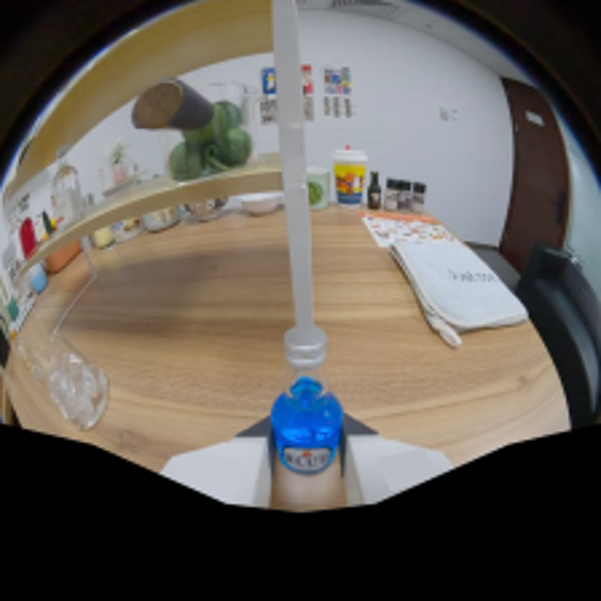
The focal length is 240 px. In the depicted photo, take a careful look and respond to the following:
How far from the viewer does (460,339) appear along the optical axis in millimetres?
200

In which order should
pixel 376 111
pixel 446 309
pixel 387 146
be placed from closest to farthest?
pixel 446 309
pixel 376 111
pixel 387 146

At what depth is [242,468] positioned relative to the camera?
0.227 ft

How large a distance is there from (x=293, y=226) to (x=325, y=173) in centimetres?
46.2

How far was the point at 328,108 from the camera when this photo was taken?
1320 mm

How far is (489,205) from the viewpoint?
168.9 centimetres

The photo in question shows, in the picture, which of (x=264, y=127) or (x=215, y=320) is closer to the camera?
(x=215, y=320)

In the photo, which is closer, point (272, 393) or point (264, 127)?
point (272, 393)

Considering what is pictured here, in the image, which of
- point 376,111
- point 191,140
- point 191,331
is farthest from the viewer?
point 376,111

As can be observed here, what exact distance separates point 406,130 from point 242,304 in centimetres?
202.4

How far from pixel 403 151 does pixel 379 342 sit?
1.98 metres

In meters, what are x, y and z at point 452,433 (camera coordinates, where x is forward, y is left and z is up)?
(0.137, -0.123, -0.107)

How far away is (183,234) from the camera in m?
0.48

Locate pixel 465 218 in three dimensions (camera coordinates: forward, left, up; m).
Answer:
(1.830, -1.677, 0.851)

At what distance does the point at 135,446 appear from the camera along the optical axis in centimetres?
13.2

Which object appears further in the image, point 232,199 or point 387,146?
point 387,146

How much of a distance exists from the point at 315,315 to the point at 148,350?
0.19 m

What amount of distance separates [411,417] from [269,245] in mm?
337

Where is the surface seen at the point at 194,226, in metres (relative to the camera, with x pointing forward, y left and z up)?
(0.513, 0.260, 0.185)

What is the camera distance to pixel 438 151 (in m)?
1.45

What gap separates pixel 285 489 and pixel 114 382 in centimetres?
20.7

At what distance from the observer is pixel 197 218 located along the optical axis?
540mm

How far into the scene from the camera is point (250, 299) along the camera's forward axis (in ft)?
0.93
